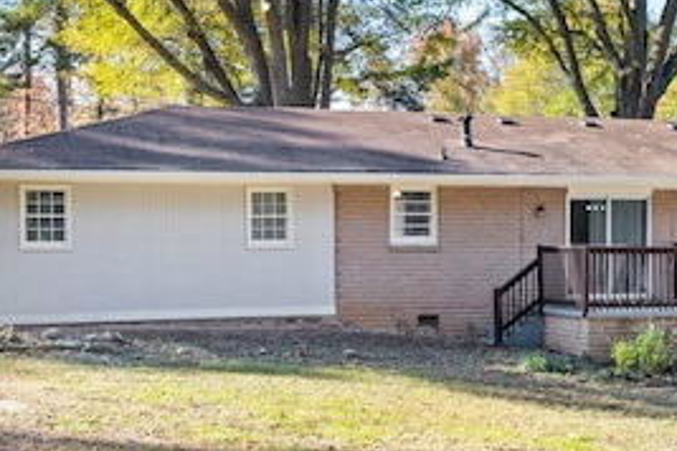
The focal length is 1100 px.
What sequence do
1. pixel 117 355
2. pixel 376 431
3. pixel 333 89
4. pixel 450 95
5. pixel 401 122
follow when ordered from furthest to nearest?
pixel 450 95 → pixel 333 89 → pixel 401 122 → pixel 117 355 → pixel 376 431

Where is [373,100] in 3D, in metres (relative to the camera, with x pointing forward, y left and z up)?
(34.21, -1.13, 3.88)

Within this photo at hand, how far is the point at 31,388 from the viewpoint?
10.8 metres

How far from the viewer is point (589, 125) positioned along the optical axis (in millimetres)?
20582

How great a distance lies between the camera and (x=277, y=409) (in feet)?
32.8

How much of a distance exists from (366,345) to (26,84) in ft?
89.1

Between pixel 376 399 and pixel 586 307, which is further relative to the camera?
pixel 586 307

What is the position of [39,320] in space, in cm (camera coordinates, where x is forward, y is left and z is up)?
(1666, 421, -136)

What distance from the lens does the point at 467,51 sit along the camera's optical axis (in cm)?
4743

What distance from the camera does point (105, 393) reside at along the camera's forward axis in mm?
10527

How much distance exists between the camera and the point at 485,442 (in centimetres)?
871

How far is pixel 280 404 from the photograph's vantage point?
1033 centimetres

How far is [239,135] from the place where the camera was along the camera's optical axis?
18.4 m

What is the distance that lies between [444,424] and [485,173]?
8.17m

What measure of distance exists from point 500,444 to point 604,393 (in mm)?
4189

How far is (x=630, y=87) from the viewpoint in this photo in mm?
26479

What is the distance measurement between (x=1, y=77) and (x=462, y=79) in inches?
793

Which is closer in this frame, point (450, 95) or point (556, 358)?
point (556, 358)

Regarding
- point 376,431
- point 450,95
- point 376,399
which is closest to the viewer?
point 376,431

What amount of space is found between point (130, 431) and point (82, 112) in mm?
47314

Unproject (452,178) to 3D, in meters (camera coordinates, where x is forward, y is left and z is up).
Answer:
(17.09, -1.78, 0.73)

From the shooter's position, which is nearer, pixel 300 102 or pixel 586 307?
pixel 586 307

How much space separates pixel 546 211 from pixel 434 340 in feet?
9.42
